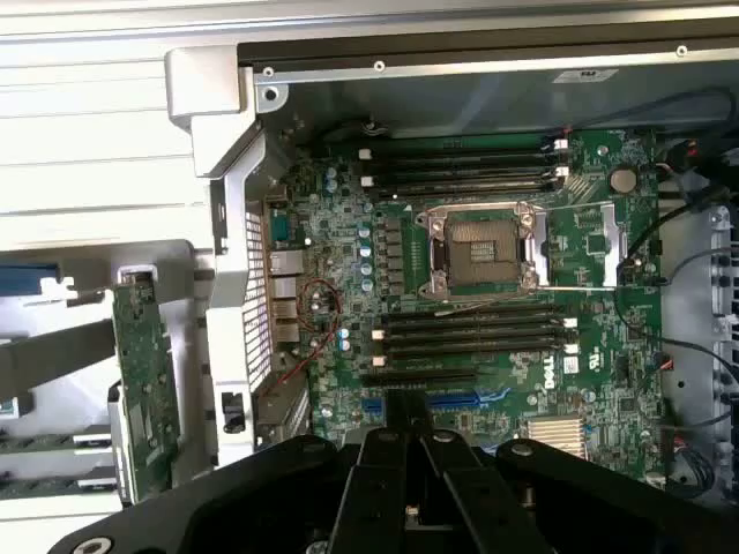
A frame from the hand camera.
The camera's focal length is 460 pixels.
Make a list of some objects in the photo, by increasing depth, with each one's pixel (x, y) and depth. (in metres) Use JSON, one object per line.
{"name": "blue plastic part", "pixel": [280, 223], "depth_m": 0.351}
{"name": "green motherboard", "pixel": [409, 279], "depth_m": 0.360}
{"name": "blue plastic part", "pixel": [471, 398], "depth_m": 0.360}

